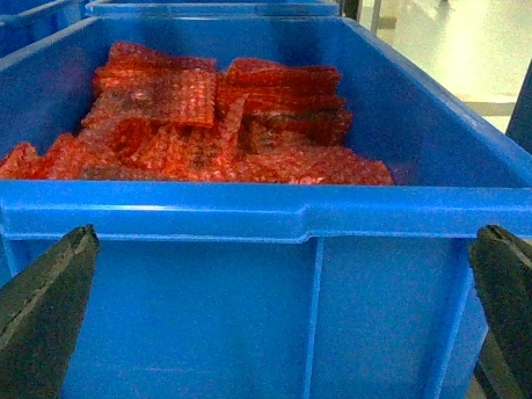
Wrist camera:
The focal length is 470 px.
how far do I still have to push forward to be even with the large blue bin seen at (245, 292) 71 millimeters
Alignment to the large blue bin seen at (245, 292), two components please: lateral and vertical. Left 7 millimeters; down 99 millimeters
